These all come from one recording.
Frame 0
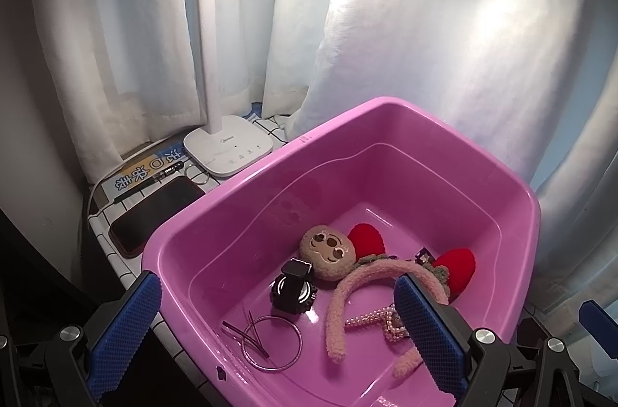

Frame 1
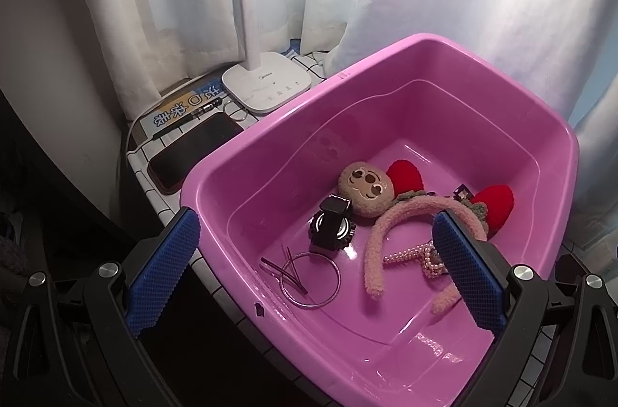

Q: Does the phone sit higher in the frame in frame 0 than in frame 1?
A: No.
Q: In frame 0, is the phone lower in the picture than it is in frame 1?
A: Yes.
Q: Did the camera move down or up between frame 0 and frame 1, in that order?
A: Down.
